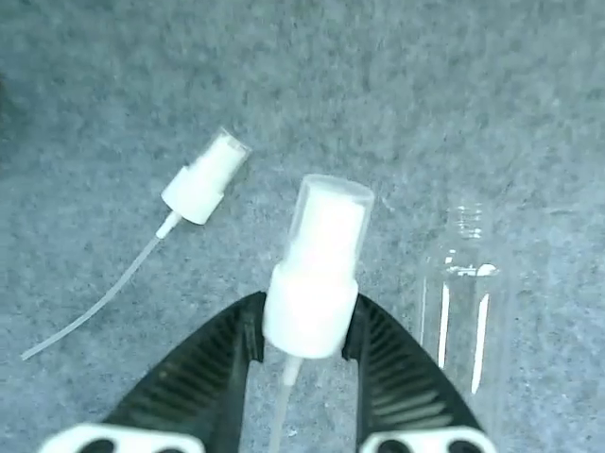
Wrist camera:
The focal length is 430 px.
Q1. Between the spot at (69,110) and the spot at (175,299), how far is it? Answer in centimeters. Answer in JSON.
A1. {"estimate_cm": 10.1}

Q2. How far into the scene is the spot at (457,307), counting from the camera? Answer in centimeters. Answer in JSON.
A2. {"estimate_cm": 20.8}

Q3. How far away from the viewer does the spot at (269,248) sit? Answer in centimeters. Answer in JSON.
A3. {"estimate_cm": 20.6}

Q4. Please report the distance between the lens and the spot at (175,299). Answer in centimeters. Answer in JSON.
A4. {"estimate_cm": 21.5}

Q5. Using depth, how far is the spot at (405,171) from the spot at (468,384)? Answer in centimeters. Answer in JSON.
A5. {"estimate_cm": 11.4}

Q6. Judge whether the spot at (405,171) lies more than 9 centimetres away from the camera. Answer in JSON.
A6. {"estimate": true}

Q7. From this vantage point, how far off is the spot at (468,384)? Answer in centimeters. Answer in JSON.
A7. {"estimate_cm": 21.7}

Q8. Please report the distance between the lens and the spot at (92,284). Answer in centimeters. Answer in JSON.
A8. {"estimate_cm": 21.5}

